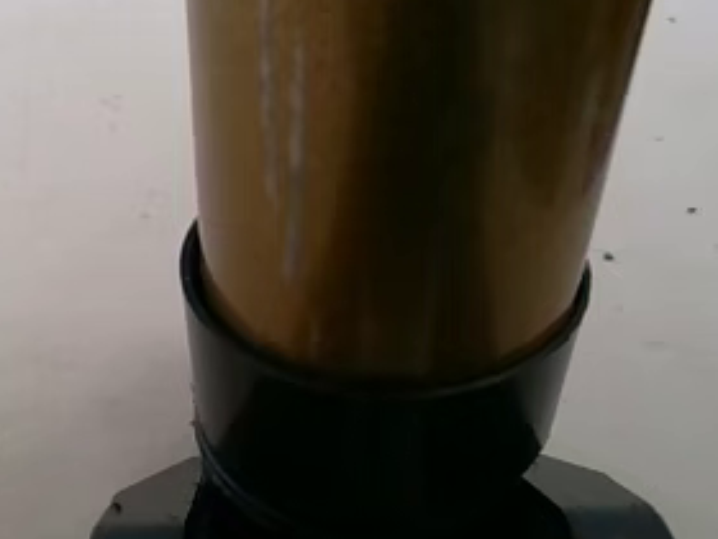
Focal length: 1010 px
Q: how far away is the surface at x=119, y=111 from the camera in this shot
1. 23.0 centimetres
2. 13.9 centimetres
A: 2
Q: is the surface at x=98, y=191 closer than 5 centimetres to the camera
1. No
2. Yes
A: 1
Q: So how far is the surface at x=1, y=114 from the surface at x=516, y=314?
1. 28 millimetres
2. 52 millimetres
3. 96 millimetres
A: 3
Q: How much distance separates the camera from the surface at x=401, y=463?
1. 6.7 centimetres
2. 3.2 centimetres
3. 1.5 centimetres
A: 1
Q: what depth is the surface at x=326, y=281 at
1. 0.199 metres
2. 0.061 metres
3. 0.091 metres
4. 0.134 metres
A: 2
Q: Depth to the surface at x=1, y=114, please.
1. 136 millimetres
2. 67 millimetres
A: 1
